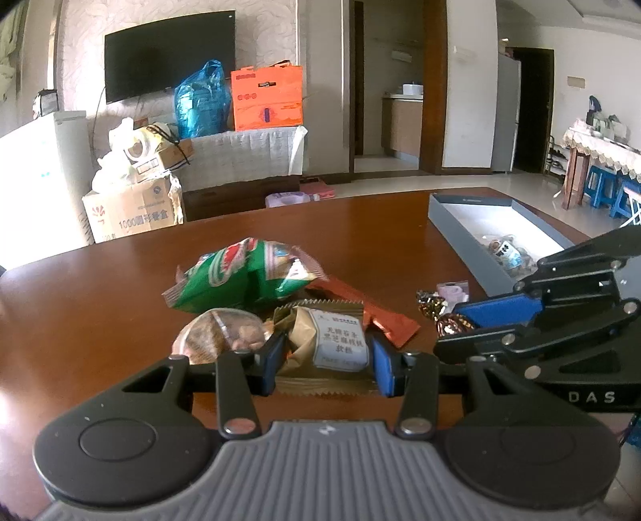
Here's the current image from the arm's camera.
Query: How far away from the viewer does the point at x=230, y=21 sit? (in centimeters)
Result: approx. 140.1 centimeters
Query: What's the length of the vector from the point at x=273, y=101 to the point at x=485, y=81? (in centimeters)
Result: approx. 238.9 centimeters
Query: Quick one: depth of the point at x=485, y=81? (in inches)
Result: approx. 93.9 inches
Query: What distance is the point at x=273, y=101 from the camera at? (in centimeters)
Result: approx. 151.6 centimeters
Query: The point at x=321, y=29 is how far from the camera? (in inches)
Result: approx. 65.9 inches
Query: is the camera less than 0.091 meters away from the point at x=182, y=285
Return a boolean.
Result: false
